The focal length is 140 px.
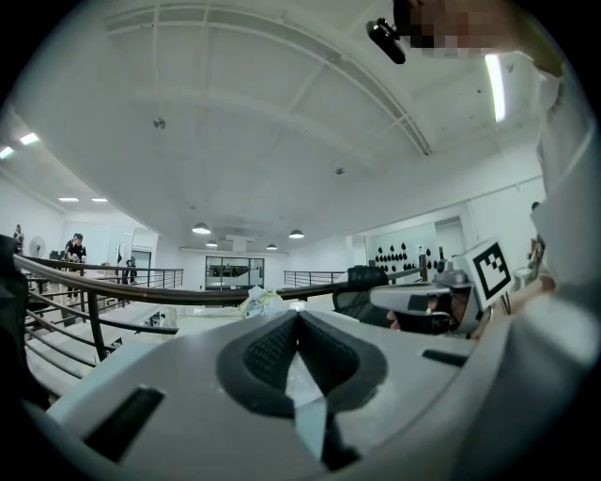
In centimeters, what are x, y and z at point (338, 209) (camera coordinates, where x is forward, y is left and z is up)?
(455.2, -127.6, 101.9)

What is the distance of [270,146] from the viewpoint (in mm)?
2498

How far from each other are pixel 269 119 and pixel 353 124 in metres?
1.515

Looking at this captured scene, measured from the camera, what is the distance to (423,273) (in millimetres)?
2319

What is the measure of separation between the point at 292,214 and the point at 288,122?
326.4 centimetres

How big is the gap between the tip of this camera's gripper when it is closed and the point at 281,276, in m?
6.370

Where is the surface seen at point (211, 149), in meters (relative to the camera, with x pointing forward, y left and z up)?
(2.285, 1.770, 1.804)

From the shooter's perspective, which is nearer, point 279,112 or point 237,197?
point 279,112

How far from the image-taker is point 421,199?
2559 millimetres

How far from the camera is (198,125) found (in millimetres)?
1723

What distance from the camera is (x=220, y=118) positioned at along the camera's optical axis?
1.752 metres

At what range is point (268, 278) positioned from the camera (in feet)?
19.986

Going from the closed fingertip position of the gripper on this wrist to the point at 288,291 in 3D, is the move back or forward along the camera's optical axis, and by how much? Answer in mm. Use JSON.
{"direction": "forward", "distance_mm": 748}

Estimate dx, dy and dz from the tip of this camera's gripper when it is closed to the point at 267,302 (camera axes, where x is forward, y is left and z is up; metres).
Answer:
(0.179, 0.080, -0.085)

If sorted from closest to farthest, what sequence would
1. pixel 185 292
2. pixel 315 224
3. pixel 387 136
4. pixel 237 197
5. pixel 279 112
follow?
1. pixel 185 292
2. pixel 279 112
3. pixel 387 136
4. pixel 237 197
5. pixel 315 224

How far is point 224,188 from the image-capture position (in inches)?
135.80

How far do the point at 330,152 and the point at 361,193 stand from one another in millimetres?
1698

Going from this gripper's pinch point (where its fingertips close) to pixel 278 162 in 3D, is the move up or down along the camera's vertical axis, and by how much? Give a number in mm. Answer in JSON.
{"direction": "up", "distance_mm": 1784}

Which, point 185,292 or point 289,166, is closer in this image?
point 185,292

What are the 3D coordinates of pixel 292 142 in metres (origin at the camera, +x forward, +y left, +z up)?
(2.458, 0.149, 1.915)

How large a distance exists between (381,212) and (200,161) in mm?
4501

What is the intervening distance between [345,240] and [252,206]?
3.397 metres

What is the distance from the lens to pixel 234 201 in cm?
403.9

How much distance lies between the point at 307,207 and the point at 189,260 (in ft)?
18.047

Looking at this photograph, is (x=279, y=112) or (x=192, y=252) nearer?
(x=279, y=112)

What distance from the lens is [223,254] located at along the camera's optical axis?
19.575ft

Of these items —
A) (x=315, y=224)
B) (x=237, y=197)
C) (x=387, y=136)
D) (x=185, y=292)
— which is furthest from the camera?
(x=315, y=224)
